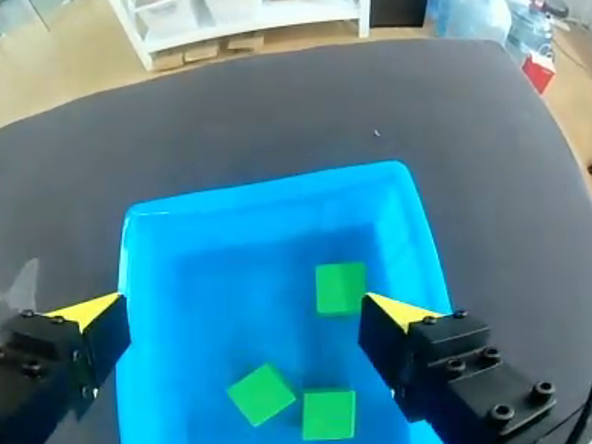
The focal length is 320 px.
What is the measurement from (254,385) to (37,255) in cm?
25.3

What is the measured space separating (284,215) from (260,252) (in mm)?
44

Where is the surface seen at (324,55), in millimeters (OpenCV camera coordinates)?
(34, -176, 313)

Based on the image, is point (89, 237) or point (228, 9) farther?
point (228, 9)

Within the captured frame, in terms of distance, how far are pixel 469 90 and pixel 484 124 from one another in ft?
0.14

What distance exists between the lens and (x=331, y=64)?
306 millimetres

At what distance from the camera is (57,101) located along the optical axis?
1446 mm

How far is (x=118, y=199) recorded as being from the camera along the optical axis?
26.4 cm

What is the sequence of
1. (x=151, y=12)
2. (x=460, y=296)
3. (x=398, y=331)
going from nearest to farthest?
1. (x=398, y=331)
2. (x=460, y=296)
3. (x=151, y=12)

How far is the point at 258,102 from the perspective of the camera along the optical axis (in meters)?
0.29

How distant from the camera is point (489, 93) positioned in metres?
0.28

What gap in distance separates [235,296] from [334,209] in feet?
0.29

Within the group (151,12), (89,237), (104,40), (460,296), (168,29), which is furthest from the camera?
(104,40)

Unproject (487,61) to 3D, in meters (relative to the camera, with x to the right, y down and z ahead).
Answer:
(0.230, -0.175, 0.293)

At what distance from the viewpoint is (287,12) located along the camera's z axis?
1.25 m

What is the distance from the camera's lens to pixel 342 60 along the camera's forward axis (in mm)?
308

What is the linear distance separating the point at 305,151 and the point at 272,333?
14.8cm

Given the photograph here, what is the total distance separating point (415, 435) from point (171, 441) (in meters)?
0.15

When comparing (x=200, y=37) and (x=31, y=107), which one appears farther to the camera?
(x=31, y=107)

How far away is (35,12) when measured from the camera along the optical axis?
200.2 cm

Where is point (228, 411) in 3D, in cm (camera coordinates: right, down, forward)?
(-4.1, 12.9, 18.7)

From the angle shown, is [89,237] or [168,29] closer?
[89,237]

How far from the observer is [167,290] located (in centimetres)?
21.0
